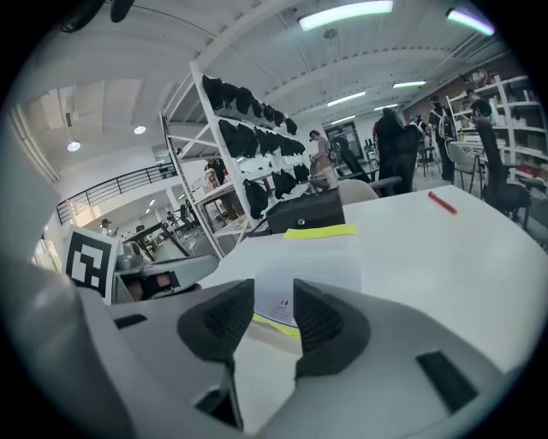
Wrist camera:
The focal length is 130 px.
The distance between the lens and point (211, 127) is 25.2 in.
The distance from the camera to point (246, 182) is 30.2 in.
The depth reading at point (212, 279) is 12.5 in.
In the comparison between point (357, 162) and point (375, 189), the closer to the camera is point (375, 189).
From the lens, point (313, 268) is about 8.4 in away.
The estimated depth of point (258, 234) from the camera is 18.7 in.
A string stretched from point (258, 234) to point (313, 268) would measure 11.5 in.
